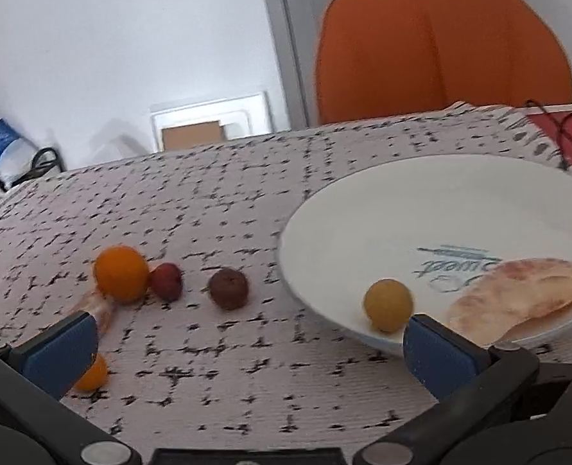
1. For this photo, is pixel 513,33 or pixel 117,397 closer to the camera?
pixel 117,397
2. What's the depth to pixel 391,184?
about 342 mm
3. How do pixel 524,42 and pixel 497,321 compare, which is closer to the camera?
pixel 497,321
